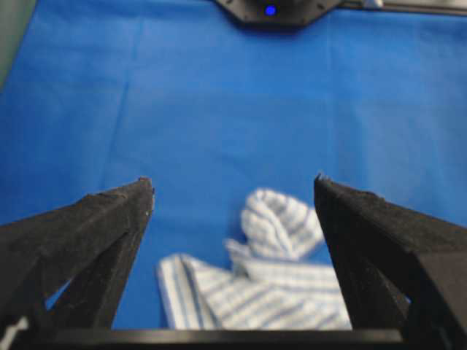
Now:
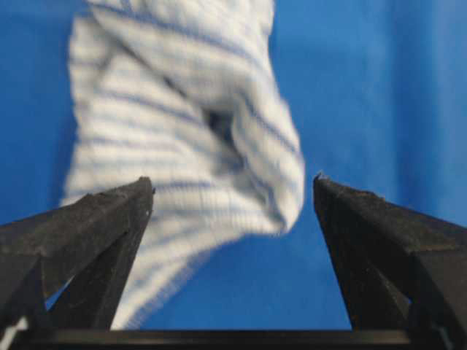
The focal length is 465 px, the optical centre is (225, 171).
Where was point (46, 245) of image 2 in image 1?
on the gripper
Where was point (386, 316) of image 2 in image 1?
on the gripper
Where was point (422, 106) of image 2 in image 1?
hidden
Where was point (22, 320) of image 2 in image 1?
on the gripper
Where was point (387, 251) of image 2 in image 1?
on the gripper
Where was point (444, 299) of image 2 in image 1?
on the gripper
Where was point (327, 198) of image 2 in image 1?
on the gripper
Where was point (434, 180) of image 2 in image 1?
hidden
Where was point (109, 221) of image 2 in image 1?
on the gripper
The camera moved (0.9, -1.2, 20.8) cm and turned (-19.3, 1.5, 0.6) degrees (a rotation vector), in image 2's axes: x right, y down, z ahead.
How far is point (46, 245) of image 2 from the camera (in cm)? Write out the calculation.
Same point in image 1: it moves with the camera, so can't triangulate
Estimated depth ≈ 9.8 cm
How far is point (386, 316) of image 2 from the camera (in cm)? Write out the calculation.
Same point in image 1: it moves with the camera, so can't triangulate
Estimated depth ≈ 12.2 cm
